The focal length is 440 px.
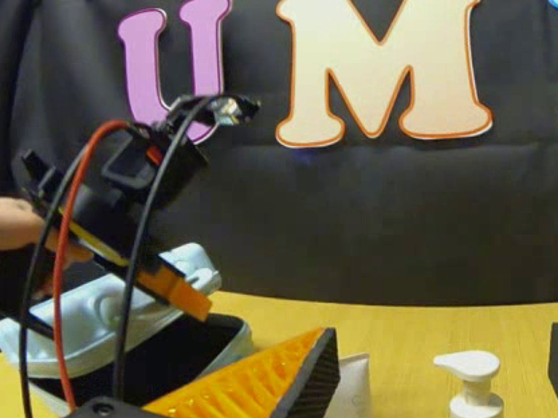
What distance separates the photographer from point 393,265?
734mm

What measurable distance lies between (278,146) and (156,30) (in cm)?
39.6

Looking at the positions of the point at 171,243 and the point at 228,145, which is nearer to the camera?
the point at 228,145

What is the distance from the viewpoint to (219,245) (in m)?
0.869

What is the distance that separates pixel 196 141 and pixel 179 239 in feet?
0.773

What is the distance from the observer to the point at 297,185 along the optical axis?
762 mm

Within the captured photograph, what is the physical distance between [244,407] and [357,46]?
0.705 metres

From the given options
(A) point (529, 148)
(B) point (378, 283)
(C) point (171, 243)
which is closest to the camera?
(A) point (529, 148)

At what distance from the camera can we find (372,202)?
712 mm

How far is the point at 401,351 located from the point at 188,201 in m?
0.509

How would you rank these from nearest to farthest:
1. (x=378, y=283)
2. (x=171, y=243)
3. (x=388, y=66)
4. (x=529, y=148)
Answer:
(x=529, y=148) → (x=388, y=66) → (x=378, y=283) → (x=171, y=243)

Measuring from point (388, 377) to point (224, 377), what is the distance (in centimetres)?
49.3

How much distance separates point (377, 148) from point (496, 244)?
0.274 meters

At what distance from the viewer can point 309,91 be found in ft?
2.368

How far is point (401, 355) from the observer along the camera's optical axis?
595mm

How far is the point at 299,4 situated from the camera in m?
0.723

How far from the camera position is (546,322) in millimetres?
574

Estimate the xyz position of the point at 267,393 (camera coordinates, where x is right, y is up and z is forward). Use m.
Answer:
(-0.008, -0.061, 0.117)

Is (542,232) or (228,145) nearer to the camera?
(542,232)

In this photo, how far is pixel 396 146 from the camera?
0.674 meters

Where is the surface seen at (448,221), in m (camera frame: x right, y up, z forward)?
(0.276, -0.028, 0.664)

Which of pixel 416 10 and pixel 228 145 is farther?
pixel 228 145

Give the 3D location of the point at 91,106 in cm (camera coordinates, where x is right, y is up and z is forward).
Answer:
(-46.0, 23.9, 92.4)
